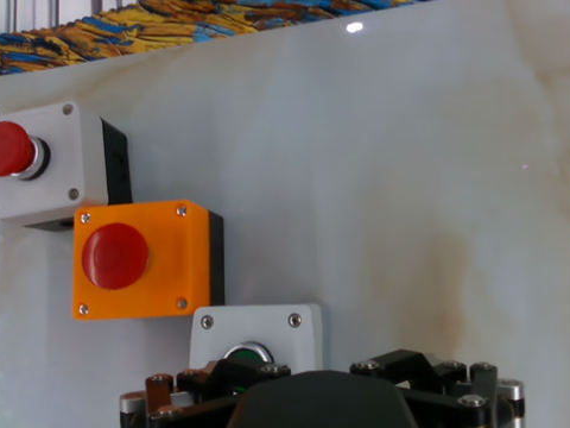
Jaw opening for the red button seen at 114,251?
about 4.0 cm

Straight-line distance, the red button seen at 114,251 to the orange box seen at 149,249?
about 2.3 cm

